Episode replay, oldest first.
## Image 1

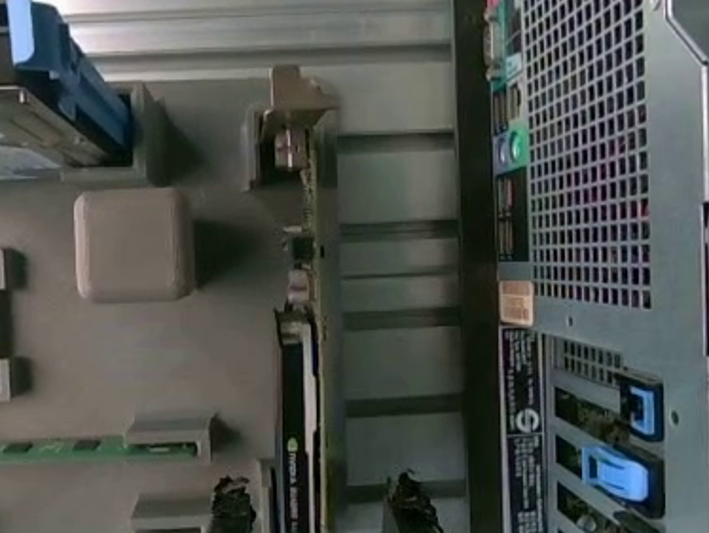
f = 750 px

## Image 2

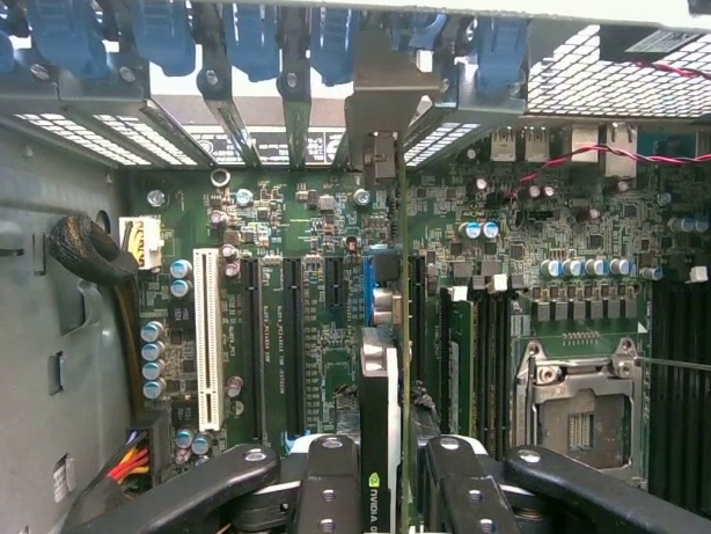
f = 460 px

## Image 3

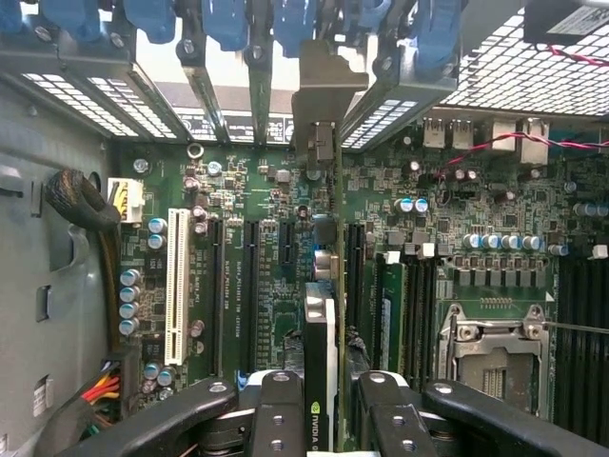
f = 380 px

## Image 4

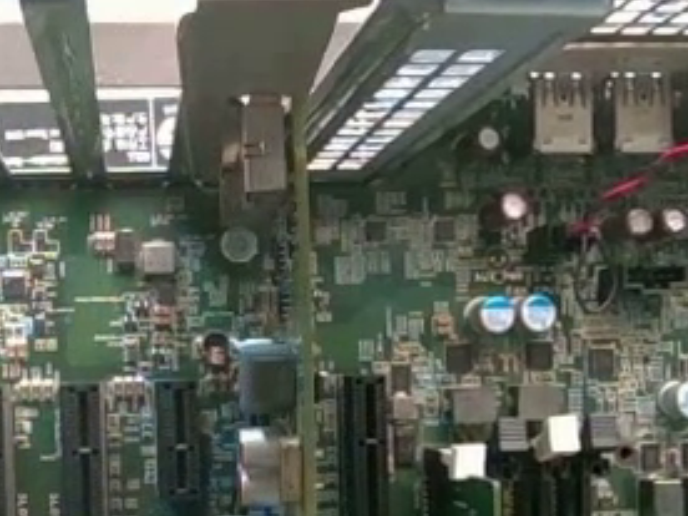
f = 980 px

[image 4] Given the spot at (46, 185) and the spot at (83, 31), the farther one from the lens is the spot at (46, 185).
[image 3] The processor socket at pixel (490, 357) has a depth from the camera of 24 centimeters.
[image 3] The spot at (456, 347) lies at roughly 23 centimeters from the camera.
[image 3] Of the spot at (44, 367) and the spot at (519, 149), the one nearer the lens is the spot at (44, 367).
